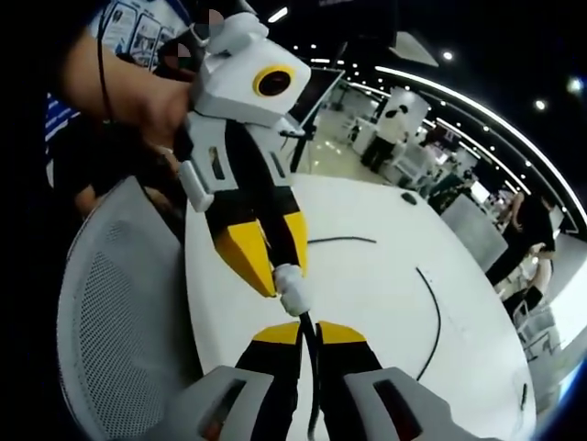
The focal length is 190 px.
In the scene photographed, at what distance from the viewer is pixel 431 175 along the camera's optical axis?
2699 mm

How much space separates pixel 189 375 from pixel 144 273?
0.157 m

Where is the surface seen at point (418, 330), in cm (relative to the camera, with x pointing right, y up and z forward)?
(26.5, -23.0, 34.0)

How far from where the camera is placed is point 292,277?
0.114 metres

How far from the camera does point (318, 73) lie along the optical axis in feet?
1.683

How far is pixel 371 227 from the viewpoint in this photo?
56.9 cm

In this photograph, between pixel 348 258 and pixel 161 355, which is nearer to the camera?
pixel 161 355

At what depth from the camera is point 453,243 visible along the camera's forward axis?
754mm

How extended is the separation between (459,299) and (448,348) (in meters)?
0.232

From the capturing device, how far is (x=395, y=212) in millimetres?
718

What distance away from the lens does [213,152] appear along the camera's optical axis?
100mm

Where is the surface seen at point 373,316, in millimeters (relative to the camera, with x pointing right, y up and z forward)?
(142, -174, 341)

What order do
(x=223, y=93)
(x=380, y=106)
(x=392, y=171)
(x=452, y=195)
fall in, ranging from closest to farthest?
(x=223, y=93), (x=452, y=195), (x=392, y=171), (x=380, y=106)

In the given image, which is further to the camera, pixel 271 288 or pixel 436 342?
pixel 436 342

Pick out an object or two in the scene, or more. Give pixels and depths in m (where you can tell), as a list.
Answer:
- gland (291, 288): 0.111 m
- cable (310, 353)

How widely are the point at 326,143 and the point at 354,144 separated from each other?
0.691 m

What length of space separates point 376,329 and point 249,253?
330mm

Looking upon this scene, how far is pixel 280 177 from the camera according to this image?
13.7cm
